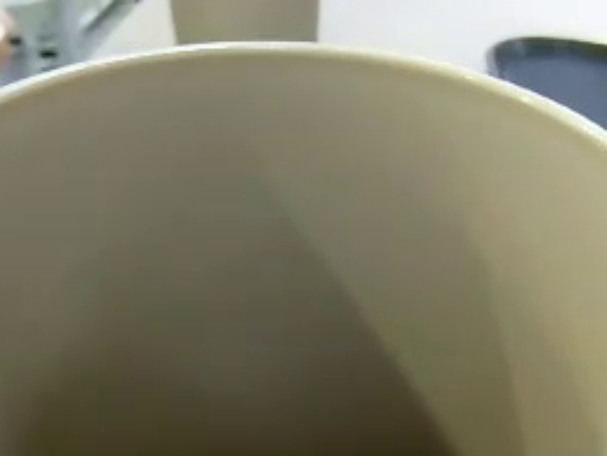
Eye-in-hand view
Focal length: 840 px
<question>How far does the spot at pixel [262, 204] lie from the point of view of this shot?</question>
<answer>About 114 millimetres.</answer>
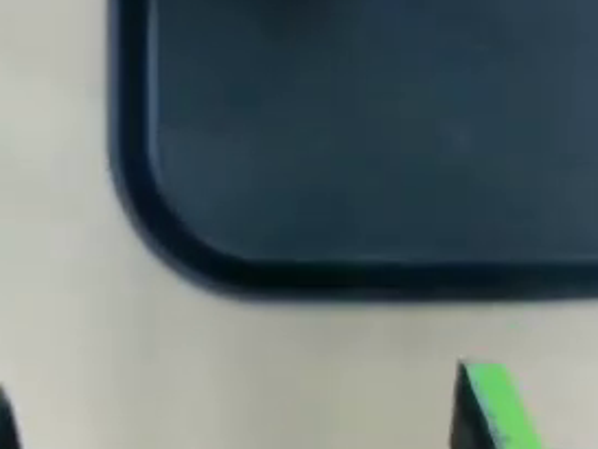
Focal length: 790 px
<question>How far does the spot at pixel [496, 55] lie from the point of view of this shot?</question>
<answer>About 290 millimetres.</answer>
